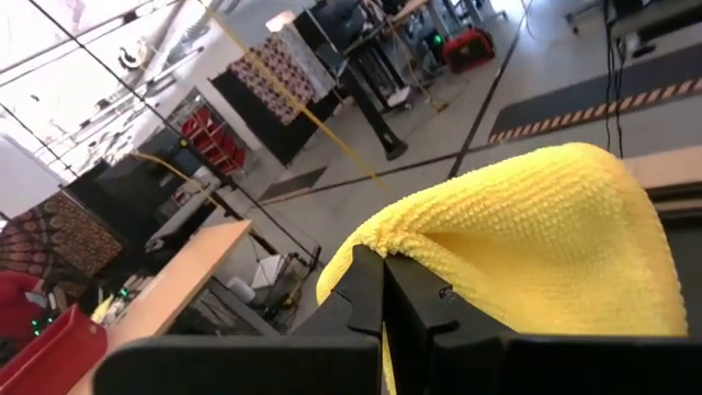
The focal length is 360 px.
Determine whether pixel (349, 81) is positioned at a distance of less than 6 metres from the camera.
Yes.
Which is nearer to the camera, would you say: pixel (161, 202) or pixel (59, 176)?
Pixel (161, 202).
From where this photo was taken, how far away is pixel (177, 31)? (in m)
About 4.20 metres.
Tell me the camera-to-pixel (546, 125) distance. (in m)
About 2.33 metres.
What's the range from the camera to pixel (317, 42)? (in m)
About 3.82 metres.
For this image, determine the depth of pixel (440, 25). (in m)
About 4.04 metres.
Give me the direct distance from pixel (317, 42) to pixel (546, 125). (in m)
About 2.54 metres.
